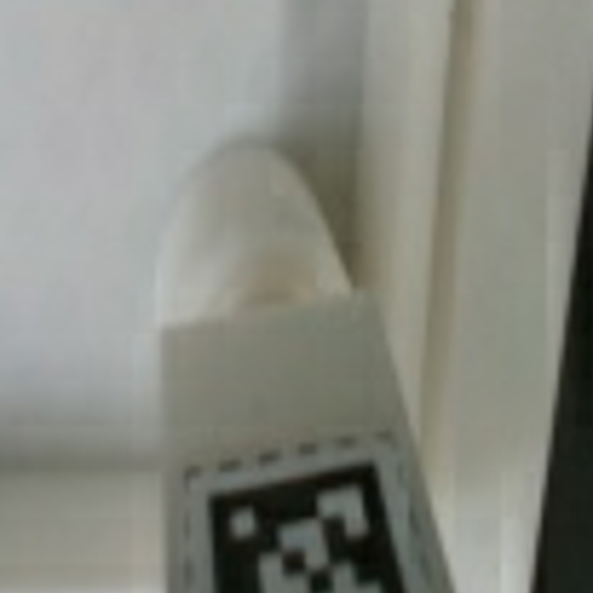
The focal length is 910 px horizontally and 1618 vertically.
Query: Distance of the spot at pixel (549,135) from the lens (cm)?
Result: 14.2 cm.
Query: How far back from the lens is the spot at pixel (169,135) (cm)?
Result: 16.0 cm.
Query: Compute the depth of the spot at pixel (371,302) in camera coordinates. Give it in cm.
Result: 12.7 cm.
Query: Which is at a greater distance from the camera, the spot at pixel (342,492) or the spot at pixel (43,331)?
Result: The spot at pixel (43,331).
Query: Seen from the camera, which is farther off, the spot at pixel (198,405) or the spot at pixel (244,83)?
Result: The spot at pixel (244,83).
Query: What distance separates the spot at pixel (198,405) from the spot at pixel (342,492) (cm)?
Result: 2.1 cm.
